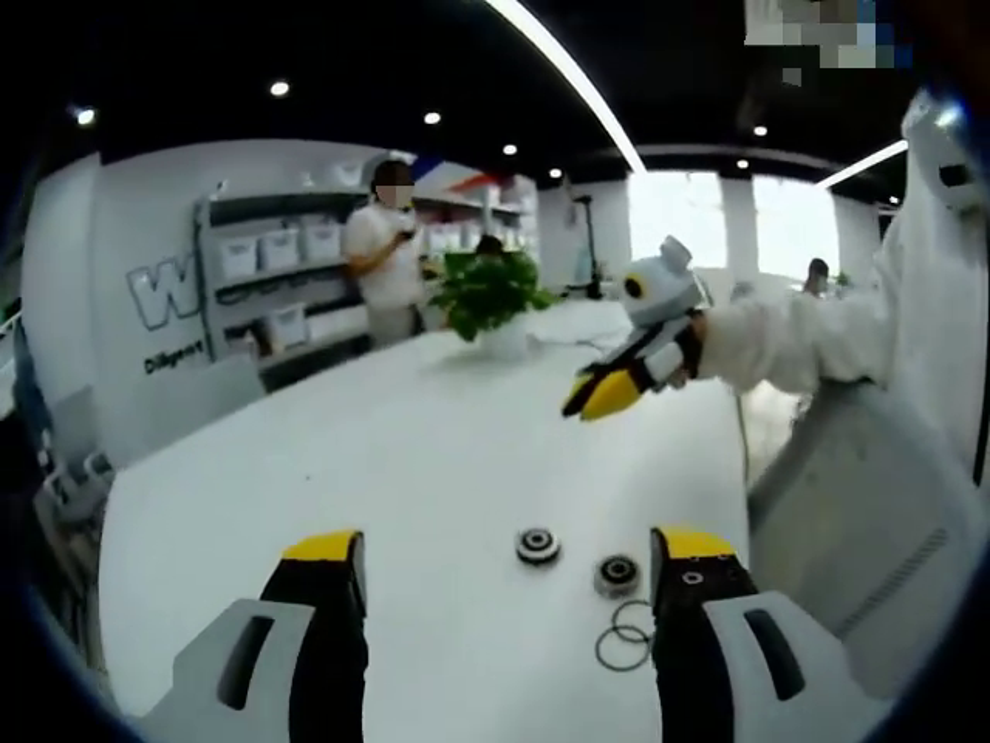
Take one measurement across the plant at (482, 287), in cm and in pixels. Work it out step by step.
Real span ≈ 29.0 cm
Opposite edges: (439, 306), (535, 265)
Apparent span = √((535 − 439)² + (306 − 265)²) = 104 px
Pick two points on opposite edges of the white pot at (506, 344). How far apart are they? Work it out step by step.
Real span ≈ 13.3 cm
Opposite edges: (485, 353), (527, 333)
Apparent span = √((527 − 485)² + (353 − 333)²) = 47 px
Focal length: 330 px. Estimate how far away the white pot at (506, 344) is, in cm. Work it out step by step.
Depth = focal length × real span ÷ apparent span = 330 × 13.3 ÷ 47 = 93.4 cm
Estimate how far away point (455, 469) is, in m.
0.449
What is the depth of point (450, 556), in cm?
30.0
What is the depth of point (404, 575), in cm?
27.5
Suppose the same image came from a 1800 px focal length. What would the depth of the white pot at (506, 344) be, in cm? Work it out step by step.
Depth = focal length × real span ÷ apparent span = 1800 × 13.3 ÷ 47 = 509.4 cm
